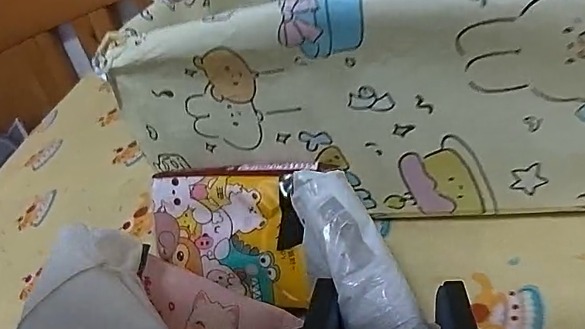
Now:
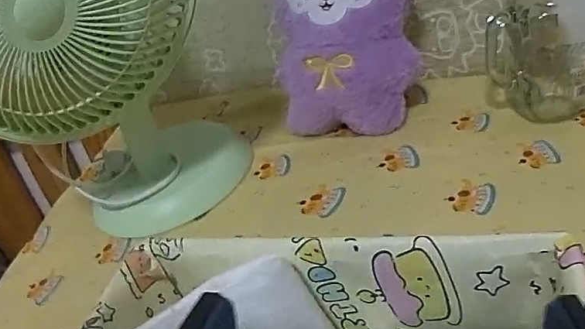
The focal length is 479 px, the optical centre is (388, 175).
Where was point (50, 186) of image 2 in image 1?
hidden
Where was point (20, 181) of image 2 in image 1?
[68, 64]
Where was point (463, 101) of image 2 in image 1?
out of view
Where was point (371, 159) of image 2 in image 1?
out of view
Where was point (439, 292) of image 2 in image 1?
out of view
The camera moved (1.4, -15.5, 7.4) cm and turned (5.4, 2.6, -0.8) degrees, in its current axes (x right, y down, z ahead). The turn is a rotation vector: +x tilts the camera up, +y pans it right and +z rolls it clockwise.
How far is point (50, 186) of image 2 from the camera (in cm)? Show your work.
Same point in image 1: hidden, so can't triangulate
Estimated depth: about 64.5 cm
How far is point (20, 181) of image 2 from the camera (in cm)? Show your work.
Same point in image 1: (68, 64)
Lens distortion: too large to triangulate
Estimated depth: about 66.8 cm
